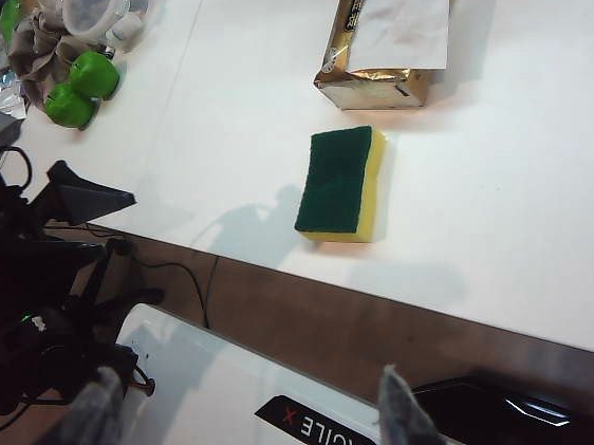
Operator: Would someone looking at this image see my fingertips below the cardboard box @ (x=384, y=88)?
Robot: Yes.
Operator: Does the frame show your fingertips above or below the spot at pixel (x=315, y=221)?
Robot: The fingertips appear below the spot at pixel (x=315, y=221) in the frame.
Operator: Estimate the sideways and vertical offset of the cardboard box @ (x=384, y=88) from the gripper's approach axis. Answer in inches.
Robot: Shift 3.1 inches right and 2.5 inches down.
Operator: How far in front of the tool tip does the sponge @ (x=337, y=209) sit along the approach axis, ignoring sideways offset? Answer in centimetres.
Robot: 29.7 centimetres ahead.
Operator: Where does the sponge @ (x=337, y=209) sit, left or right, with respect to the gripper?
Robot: Right, I think.
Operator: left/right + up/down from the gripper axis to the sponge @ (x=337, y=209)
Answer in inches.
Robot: The gripper should go 1.5 inches right and 6.3 inches down.
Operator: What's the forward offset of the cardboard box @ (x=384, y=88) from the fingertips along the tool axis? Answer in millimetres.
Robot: 351 millimetres in the pointing direction.
